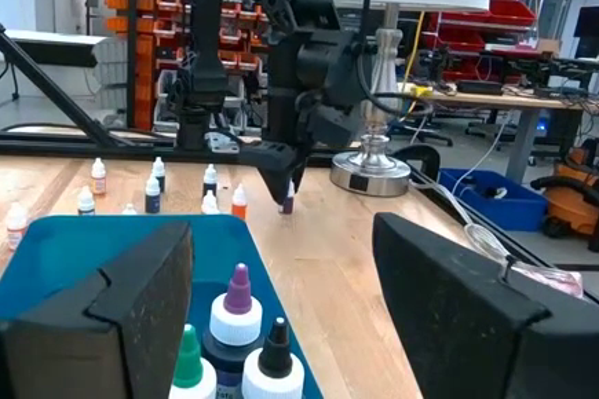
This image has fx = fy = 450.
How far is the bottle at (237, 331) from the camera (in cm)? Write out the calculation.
True size ≈ 3.0 cm
Endpoints: (205, 331), (259, 331)
Size in pixels = 259 - 205 = 54 px
Distance = focal length · true size / size in pixels = 450 · 3.0 / 54 = 25.0 cm
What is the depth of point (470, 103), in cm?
234.6
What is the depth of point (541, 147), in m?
3.367
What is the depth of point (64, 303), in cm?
6.2
